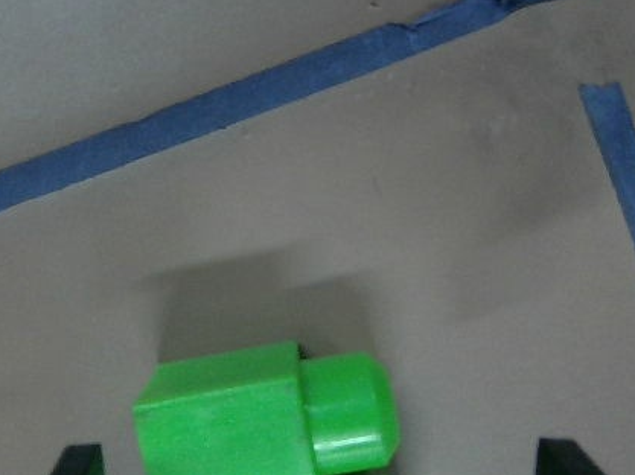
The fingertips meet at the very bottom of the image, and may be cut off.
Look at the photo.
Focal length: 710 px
The green block at pixel [241, 431] closer than 3.7cm to the fingertips? Return a boolean. true
